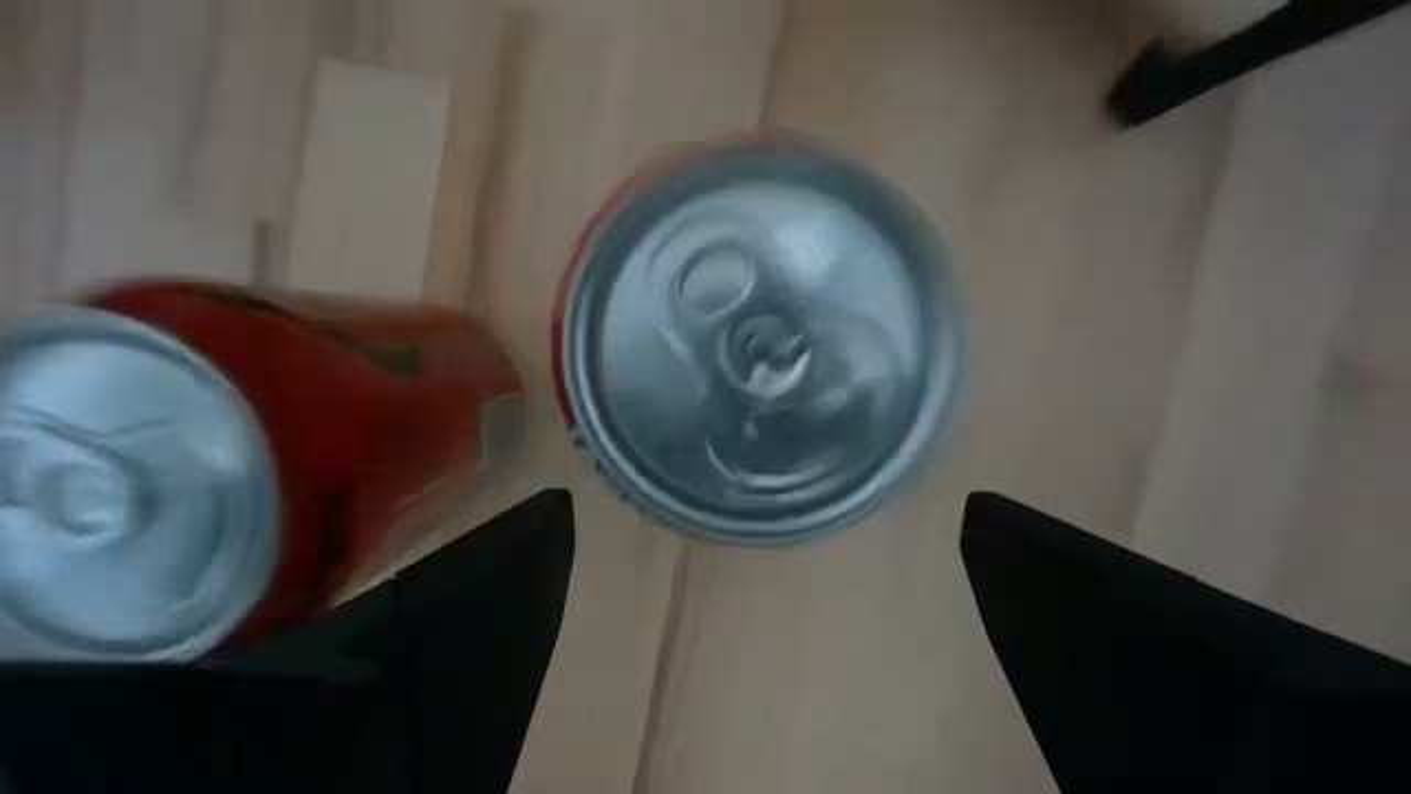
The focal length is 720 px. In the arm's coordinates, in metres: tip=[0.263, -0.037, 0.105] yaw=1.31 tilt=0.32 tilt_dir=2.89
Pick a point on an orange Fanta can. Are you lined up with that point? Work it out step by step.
Orange Fanta can: at (759, 342)
Spot straight below the gripper: (776, 528)
Offset right in the picture ~ -0.003 m
Offset up in the picture ~ 0.028 m
Picture right, in the arm's axes = (cos(yaw), sin(yaw)) = (cos(1.31), sin(1.31)) = (0.258, 0.966)
Picture up, in the arm's axes = (-sin(yaw), cos(yaw)) = (-0.966, 0.258)
Move = offset right * picture right + offset up * picture up = -0.003 * (0.258, 0.966) + 0.028 * (-0.966, 0.258) = (-0.028, 0.004) m
New position = tip + move = (0.263, -0.037) + (-0.028, 0.004) = (0.235, -0.033) m
Distance to move = sqrt((-0.028)**2 + 0.004**2) = 0.028 m
Lined up (within 0.02 m)? 0.028 >= 0.02, so no
